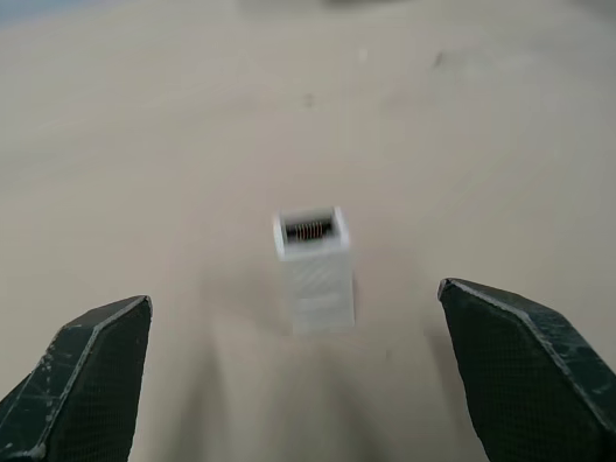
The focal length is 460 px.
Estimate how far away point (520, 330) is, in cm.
7.1
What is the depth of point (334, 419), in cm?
11.4
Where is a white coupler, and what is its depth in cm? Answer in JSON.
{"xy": [314, 266], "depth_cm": 12.0}
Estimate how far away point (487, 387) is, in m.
0.082
